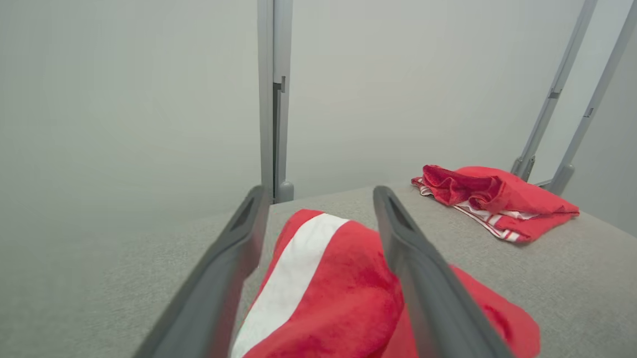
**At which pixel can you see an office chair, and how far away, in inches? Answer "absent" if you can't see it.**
absent

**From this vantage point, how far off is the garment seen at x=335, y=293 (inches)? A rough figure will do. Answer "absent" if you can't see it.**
7 in

